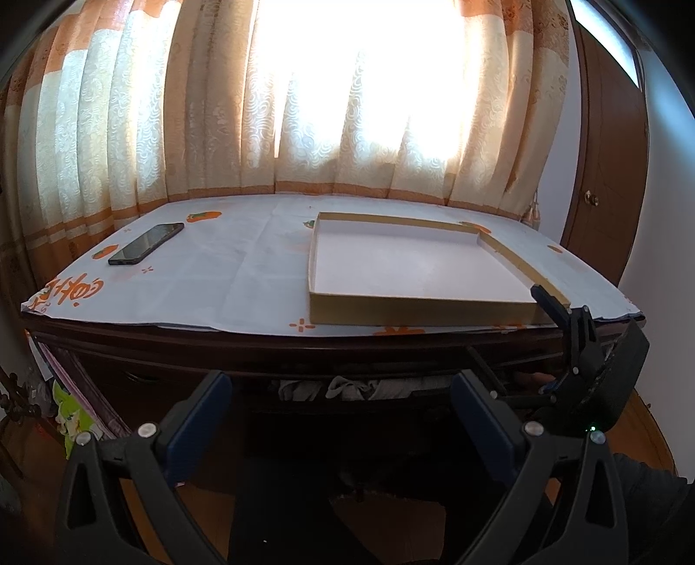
Measured from the camera, point (395, 407) is 22.2 centimetres away.
From the viewpoint of this photo, point (373, 204) is 58.2 centimetres away.
Point (492, 143) lies at roughly 54.5 centimetres from the camera.
